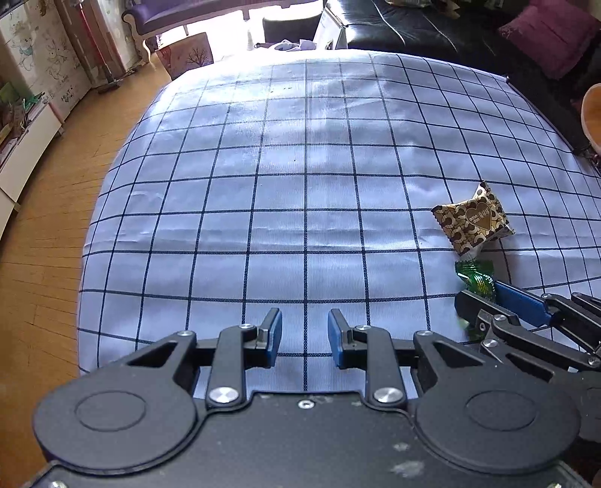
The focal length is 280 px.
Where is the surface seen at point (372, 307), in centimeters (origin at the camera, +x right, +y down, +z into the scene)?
(4.3, 4.1, 18.0)

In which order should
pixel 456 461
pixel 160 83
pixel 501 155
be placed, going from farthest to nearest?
pixel 160 83 → pixel 501 155 → pixel 456 461

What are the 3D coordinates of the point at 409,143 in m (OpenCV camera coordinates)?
(0.095, -0.097, 0.242)

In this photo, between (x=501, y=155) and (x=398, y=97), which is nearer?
(x=501, y=155)

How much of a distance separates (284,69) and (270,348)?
323 mm

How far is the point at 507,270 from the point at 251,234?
0.680ft

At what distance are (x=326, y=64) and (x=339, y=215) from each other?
8.62 inches

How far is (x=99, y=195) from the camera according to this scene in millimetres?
242

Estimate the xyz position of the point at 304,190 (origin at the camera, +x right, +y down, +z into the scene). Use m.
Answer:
(-0.003, -0.044, 0.221)

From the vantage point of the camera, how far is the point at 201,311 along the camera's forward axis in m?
0.18

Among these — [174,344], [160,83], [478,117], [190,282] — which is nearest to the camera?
[174,344]

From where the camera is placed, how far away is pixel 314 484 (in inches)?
1.40

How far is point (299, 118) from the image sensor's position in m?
0.26

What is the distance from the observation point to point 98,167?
45.52 inches

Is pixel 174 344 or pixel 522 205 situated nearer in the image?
pixel 174 344

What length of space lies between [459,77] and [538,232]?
238mm

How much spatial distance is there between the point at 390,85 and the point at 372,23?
1.19 metres

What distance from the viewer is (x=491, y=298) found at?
0.531ft

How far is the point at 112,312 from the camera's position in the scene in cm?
17.9

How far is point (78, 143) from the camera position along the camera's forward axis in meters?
1.29

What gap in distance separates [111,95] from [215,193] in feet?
7.55

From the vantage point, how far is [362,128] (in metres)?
0.25

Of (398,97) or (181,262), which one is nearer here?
(181,262)
